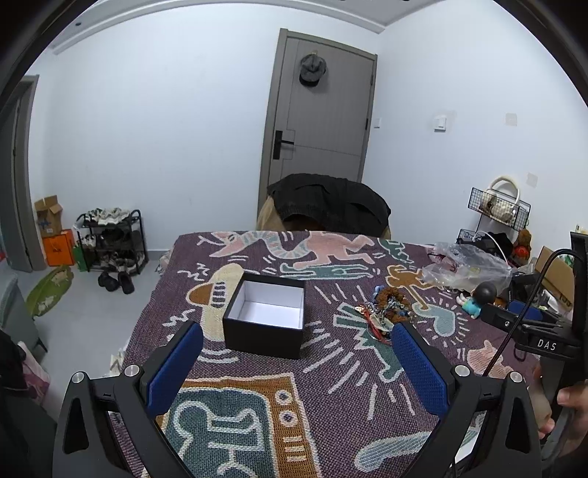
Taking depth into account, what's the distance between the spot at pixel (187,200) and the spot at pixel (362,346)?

1.721m

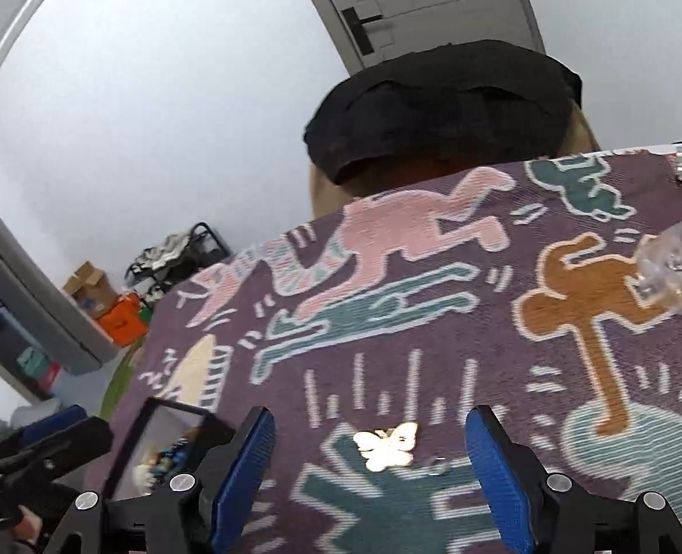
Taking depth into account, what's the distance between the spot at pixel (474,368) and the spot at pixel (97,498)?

0.233m

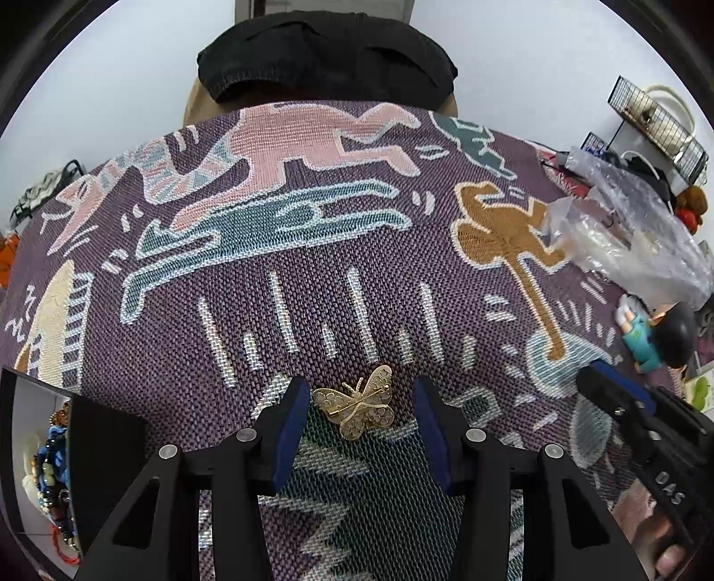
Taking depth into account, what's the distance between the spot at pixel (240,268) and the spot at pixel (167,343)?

0.066m

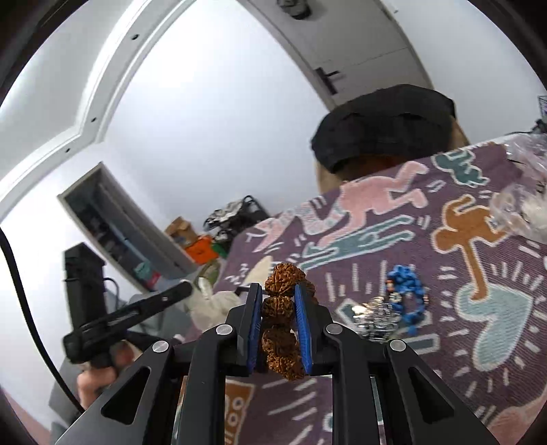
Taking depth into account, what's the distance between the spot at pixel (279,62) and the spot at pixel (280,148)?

0.725m

